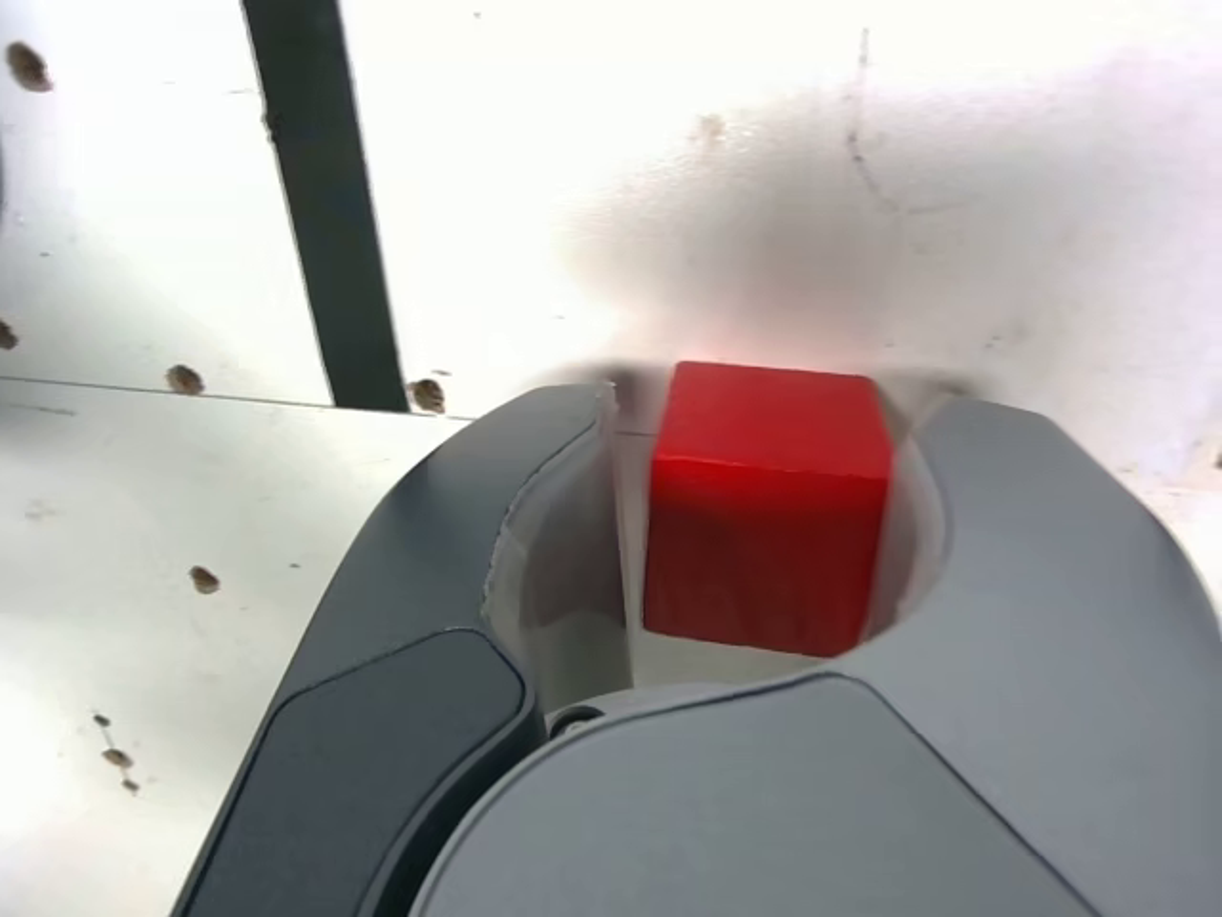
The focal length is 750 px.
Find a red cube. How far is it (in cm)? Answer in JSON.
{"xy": [770, 478], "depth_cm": 11.8}
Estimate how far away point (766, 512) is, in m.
0.12
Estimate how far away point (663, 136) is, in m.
0.13
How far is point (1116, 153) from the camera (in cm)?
12.2
